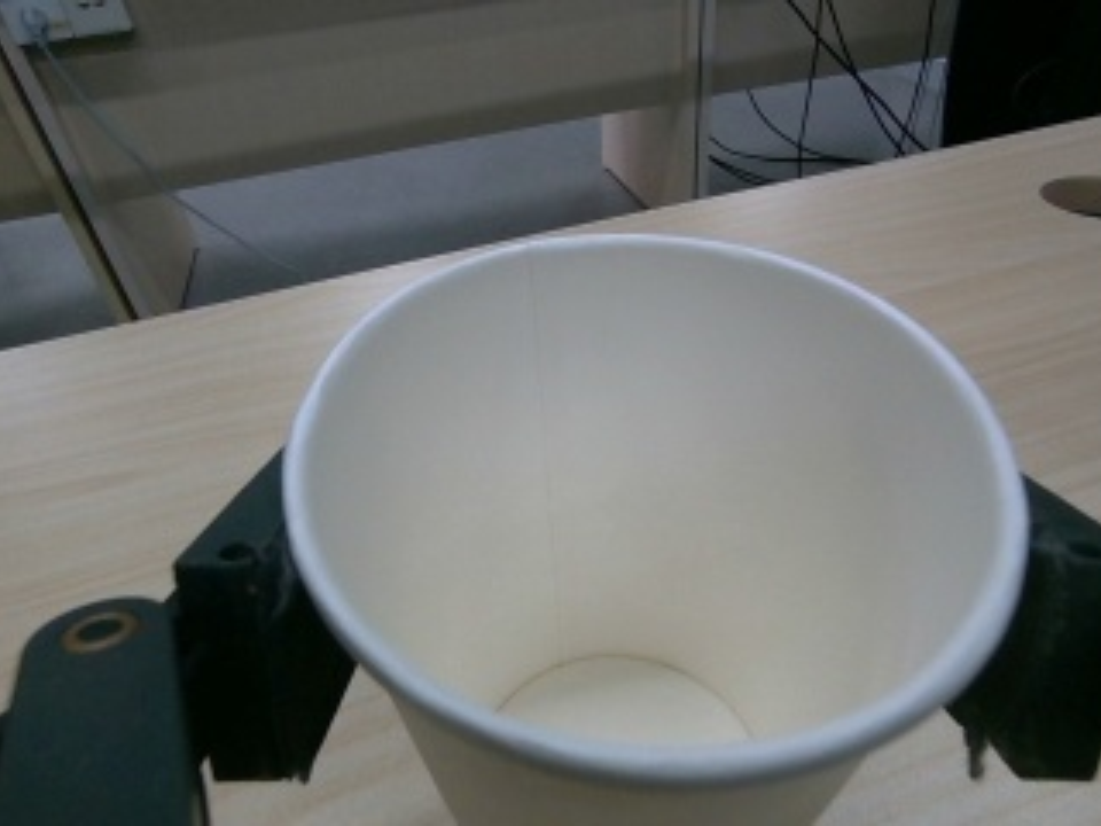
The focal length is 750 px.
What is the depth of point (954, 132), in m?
1.279
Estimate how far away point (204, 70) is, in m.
1.280
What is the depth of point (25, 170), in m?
1.277
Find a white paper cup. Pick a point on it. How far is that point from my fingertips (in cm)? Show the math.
Where the fingertips would meet: at (623, 463), depth ~ 11.4 cm
White paper cup: at (655, 483), depth ~ 12.8 cm
Ahead = object depth - fingertip depth = 12.8 - 11.4 = 1.4 cm
Right of the fingertips ~ 0.7 cm
Down from the fingertips ~ 0.4 cm
Distance = sqrt(ahead**2 + right**2 + down**2) = sqrt(1.4**2 + 0.7**2 + 0.4**2) = 1.6 cm
